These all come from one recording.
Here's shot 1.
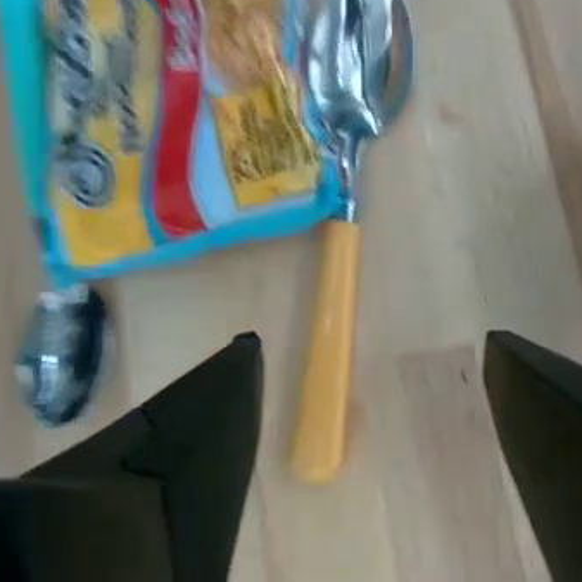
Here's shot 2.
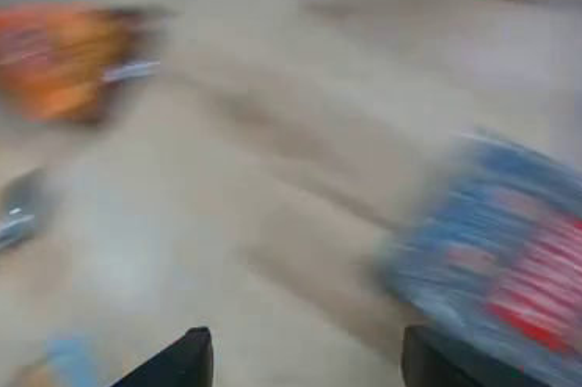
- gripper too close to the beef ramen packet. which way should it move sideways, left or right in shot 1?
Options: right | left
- right
